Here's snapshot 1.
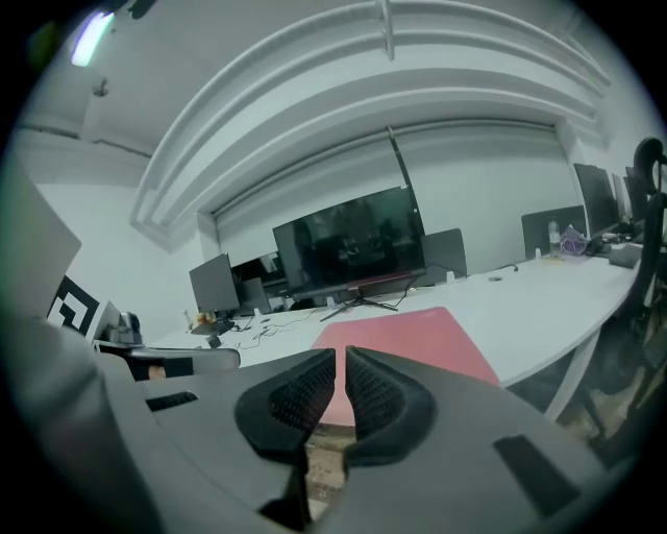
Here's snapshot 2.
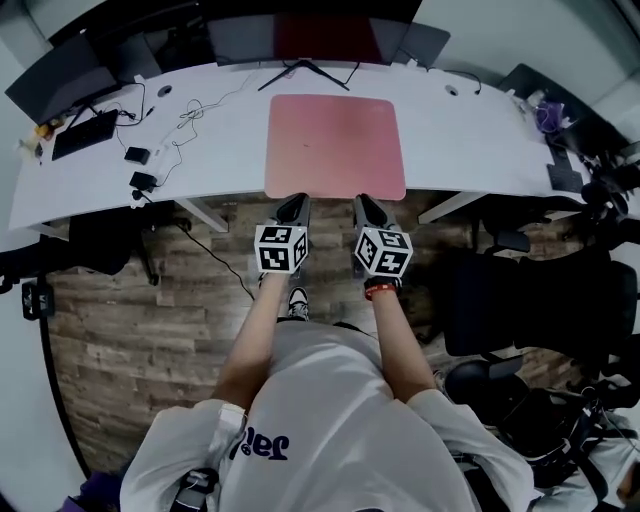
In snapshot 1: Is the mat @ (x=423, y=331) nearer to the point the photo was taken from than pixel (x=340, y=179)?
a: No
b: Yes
b
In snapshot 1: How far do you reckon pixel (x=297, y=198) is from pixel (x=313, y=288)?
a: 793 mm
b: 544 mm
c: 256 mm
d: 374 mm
a
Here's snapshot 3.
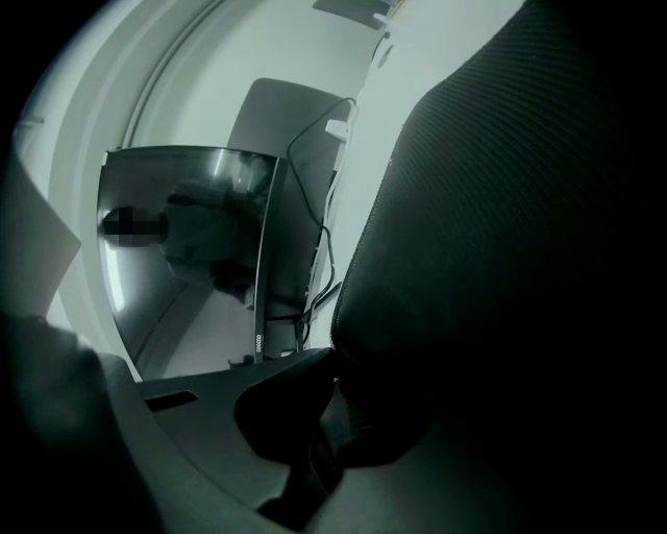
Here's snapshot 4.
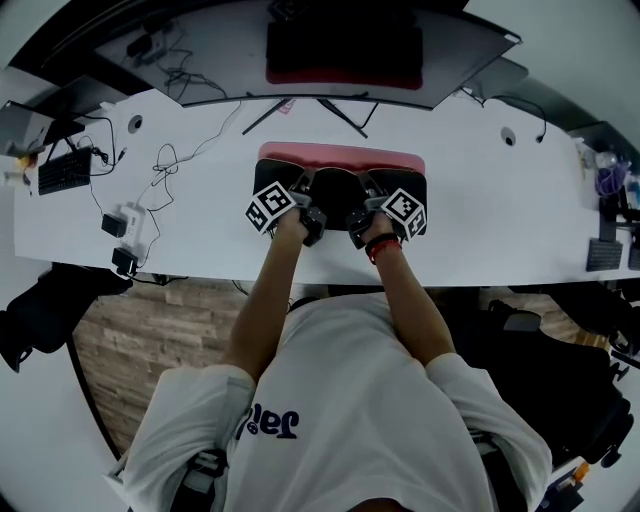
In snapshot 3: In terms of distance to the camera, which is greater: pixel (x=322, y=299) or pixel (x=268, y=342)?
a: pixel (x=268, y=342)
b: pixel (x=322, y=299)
a
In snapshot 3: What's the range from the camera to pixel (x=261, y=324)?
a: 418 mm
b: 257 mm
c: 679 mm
b
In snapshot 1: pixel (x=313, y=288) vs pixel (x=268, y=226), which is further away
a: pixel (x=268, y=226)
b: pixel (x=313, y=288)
a
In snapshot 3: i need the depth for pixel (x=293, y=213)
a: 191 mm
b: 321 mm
b
